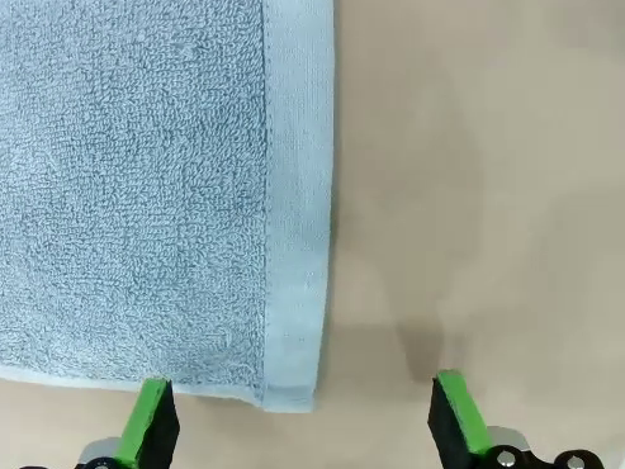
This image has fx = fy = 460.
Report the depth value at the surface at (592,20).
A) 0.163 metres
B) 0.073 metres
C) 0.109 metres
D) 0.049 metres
C)

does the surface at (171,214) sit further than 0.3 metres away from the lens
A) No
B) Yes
A)

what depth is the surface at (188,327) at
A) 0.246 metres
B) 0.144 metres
B)

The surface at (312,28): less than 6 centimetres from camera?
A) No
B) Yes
A)

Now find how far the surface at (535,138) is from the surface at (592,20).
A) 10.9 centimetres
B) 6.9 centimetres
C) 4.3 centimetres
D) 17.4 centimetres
C)

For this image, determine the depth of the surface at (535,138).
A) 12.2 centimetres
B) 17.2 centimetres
A)

